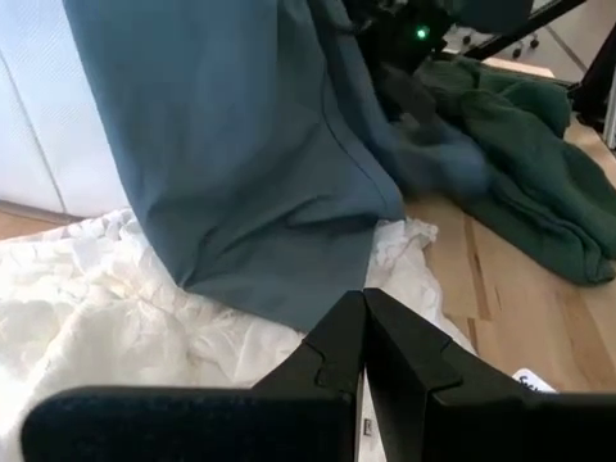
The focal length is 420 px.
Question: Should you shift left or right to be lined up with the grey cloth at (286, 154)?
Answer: Looks like left.

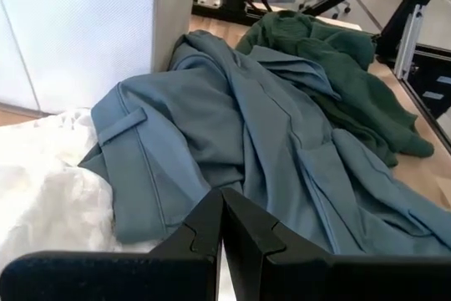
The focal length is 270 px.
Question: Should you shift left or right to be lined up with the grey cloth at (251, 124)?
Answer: Looks like right.

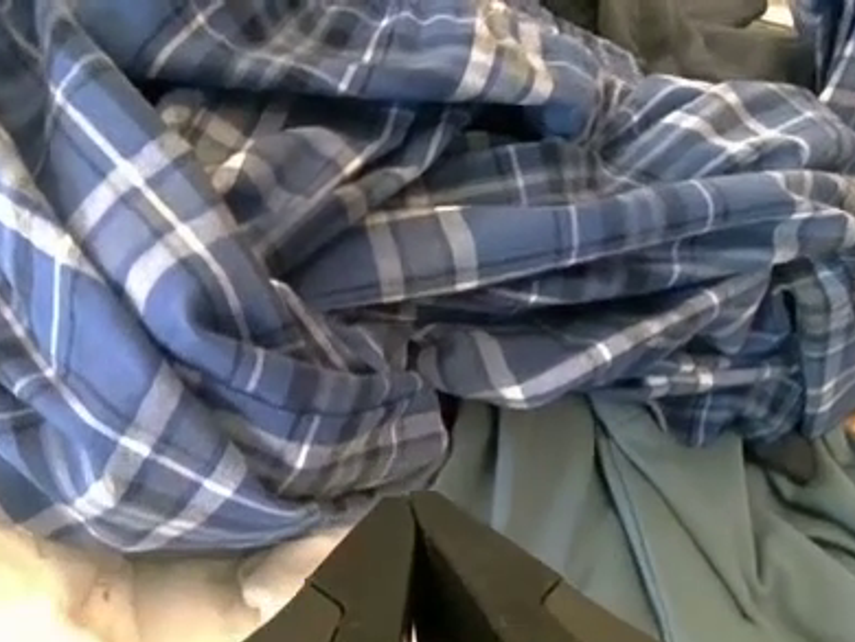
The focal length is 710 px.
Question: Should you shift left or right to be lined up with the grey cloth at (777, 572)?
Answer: Looks like right.

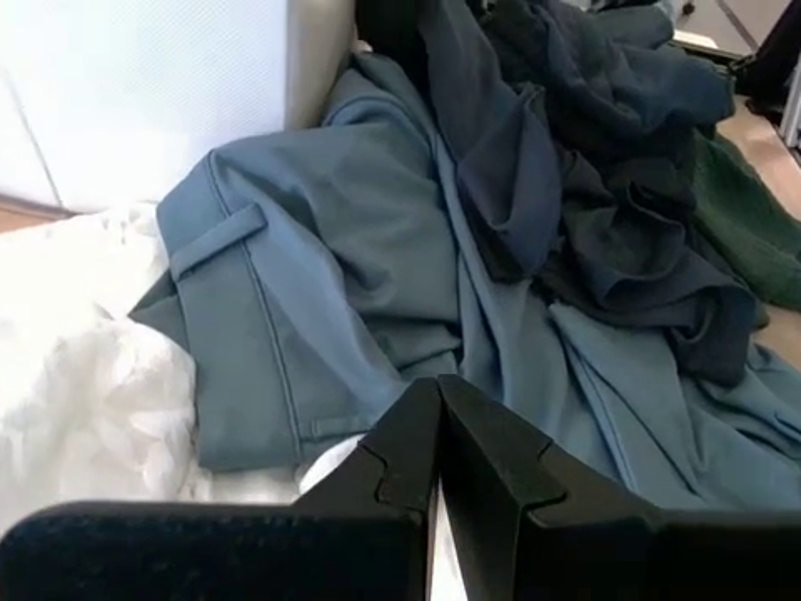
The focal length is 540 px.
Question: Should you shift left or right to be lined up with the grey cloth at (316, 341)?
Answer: Looks like left.

